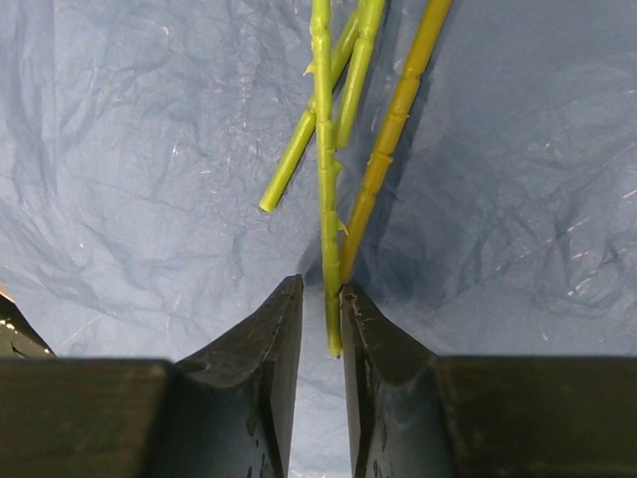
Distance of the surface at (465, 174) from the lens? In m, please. 0.124 m
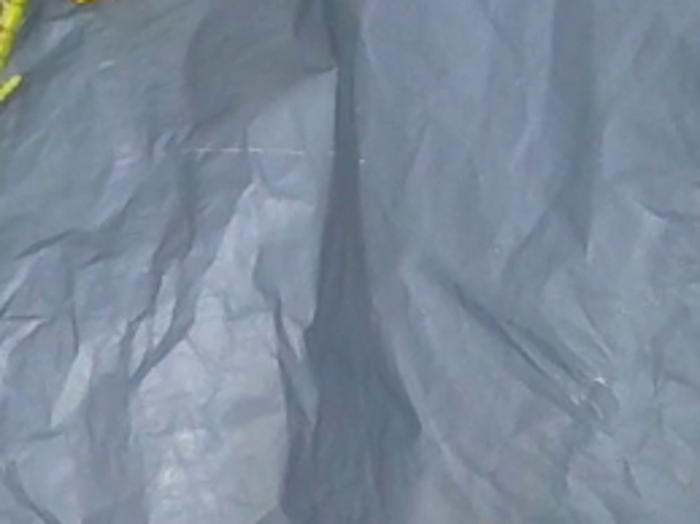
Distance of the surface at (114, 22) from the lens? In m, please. 0.378 m
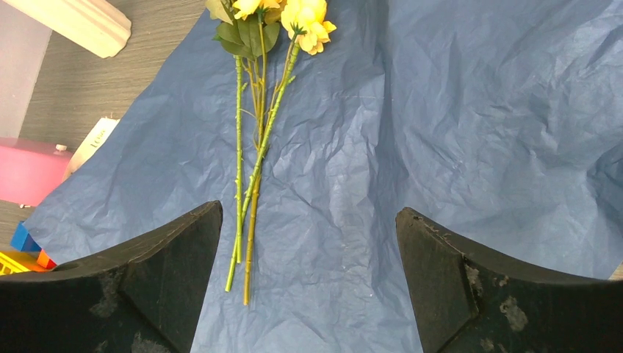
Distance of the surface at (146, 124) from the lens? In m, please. 0.452 m
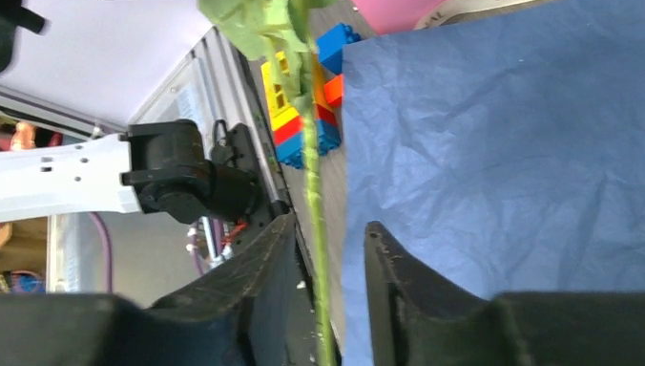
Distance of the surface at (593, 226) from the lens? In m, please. 0.271 m
